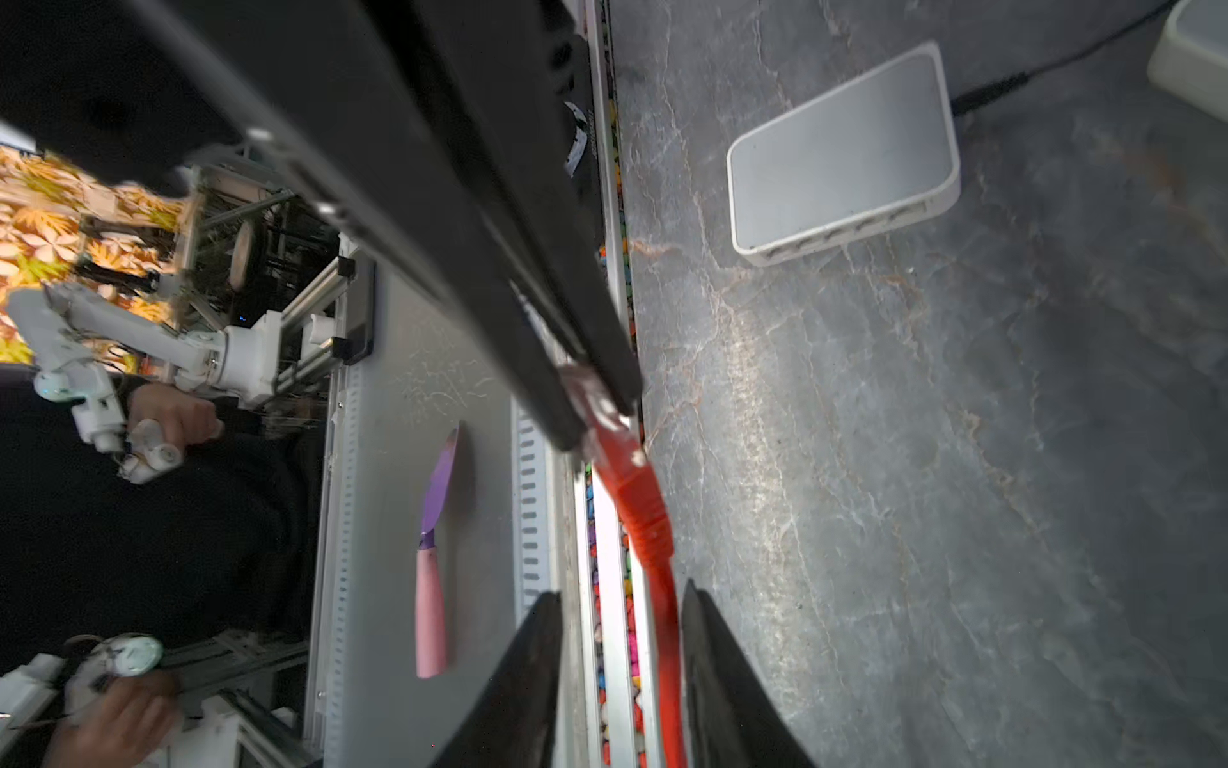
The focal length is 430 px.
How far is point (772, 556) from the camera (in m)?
0.23
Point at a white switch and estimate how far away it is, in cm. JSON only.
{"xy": [845, 146], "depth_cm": 21.3}
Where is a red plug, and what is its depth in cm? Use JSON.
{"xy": [621, 466], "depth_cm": 8.0}
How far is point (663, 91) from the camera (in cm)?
32.5
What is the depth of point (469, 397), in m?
0.43
